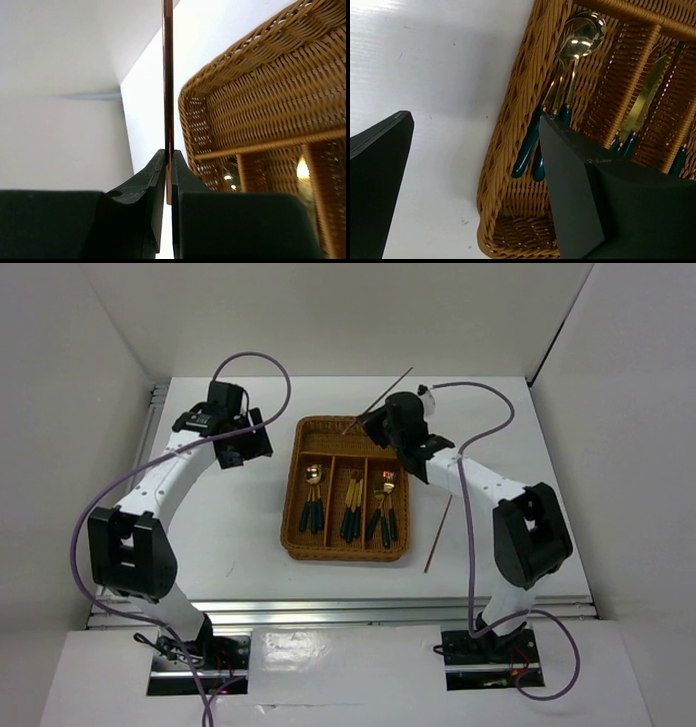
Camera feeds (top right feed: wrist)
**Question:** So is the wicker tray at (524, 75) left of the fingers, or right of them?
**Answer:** right

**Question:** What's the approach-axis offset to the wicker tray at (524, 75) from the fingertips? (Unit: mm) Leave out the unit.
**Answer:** 97

